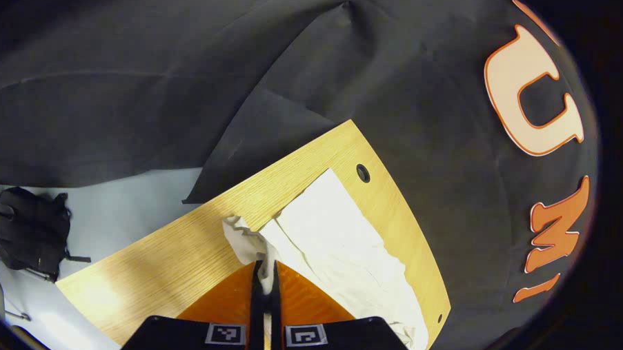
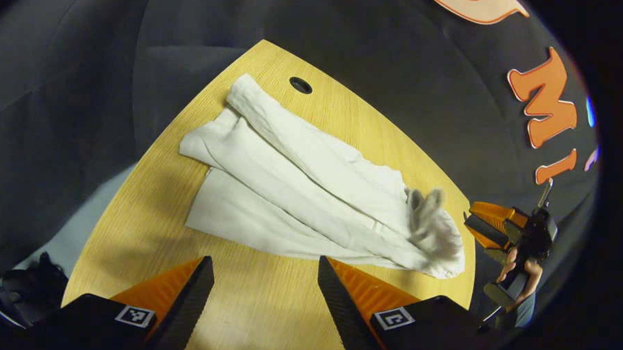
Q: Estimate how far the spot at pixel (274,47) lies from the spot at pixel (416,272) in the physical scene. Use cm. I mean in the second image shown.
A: 68.1 cm.
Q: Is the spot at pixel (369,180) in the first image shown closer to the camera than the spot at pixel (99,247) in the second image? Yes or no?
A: No.
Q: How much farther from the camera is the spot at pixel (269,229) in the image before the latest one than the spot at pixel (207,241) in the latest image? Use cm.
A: 12.2 cm.
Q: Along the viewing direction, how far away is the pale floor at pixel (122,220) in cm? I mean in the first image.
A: 65.2 cm.
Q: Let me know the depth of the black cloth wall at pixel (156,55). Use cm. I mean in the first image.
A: 29.3 cm.
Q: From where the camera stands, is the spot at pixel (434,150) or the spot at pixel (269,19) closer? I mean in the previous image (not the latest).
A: The spot at pixel (269,19).
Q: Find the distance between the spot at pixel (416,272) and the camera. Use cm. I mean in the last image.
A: 38.3 cm.
